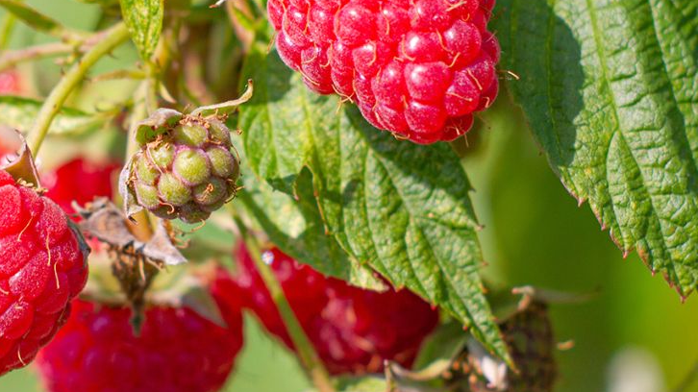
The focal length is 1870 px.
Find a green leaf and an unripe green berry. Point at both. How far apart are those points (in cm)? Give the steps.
Green leaf: at (361, 197), depth ~ 15.8 cm
Unripe green berry: at (182, 166), depth ~ 14.7 cm
Difference across the image ~ 1.5 cm
Depth difference = 15.8 - 14.7 = 1.1 cm
Total distance = sqrt(difference across the image**2 + depth difference**2) = sqrt(1.5**2 + 1.1**2) = 1.9 cm
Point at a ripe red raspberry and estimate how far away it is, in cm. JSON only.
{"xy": [390, 8], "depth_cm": 14.4}
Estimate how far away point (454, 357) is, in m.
0.174
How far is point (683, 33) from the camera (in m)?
0.156
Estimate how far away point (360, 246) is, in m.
0.157
